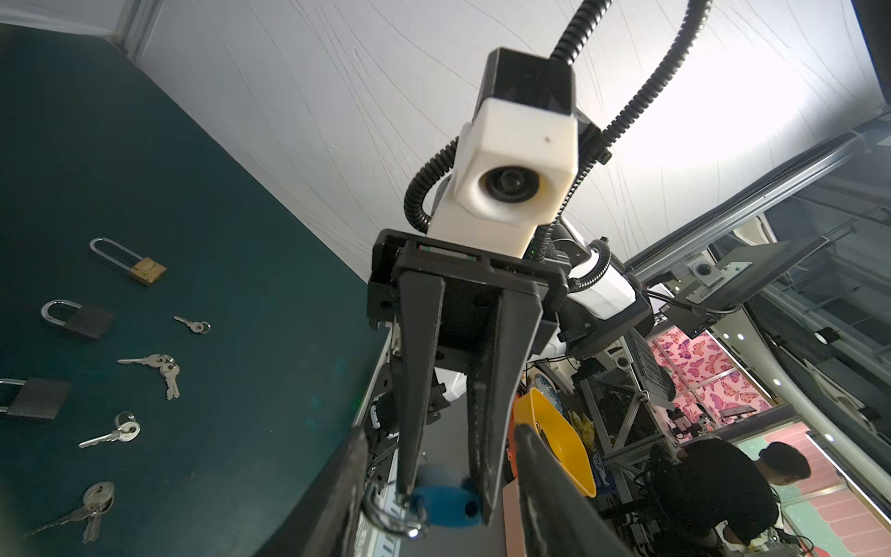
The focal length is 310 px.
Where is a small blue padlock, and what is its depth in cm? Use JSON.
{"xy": [443, 492], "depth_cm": 10.3}
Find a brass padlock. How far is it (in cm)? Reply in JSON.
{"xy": [146, 271], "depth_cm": 38.6}
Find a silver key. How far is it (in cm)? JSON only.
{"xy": [156, 360], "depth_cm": 35.2}
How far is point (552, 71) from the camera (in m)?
0.100
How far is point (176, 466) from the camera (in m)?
0.320
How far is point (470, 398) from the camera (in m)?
0.149
